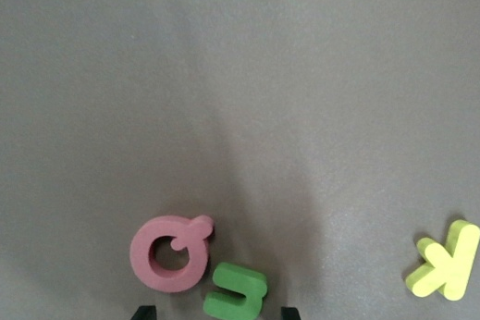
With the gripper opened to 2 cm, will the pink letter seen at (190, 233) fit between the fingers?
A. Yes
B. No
B
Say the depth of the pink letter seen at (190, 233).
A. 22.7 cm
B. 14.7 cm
B
